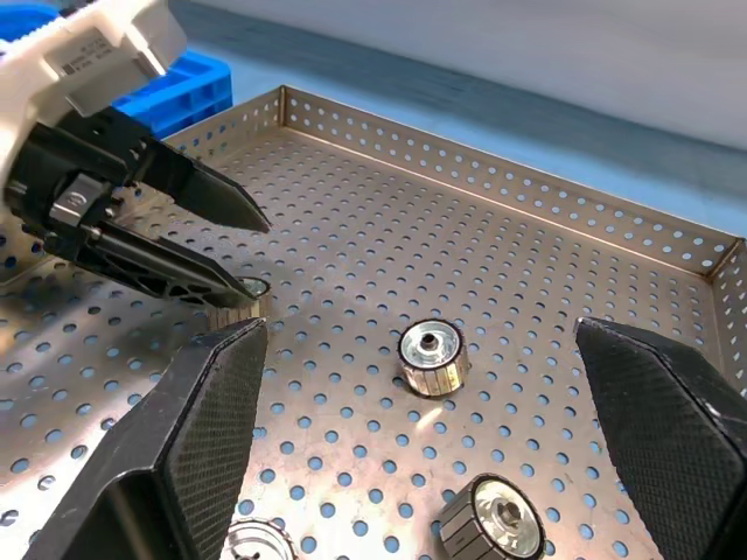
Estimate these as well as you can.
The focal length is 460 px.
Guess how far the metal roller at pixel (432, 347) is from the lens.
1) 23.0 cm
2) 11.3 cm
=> 1)
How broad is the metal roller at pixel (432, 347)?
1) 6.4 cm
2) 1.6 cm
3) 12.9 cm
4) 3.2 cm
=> 4)
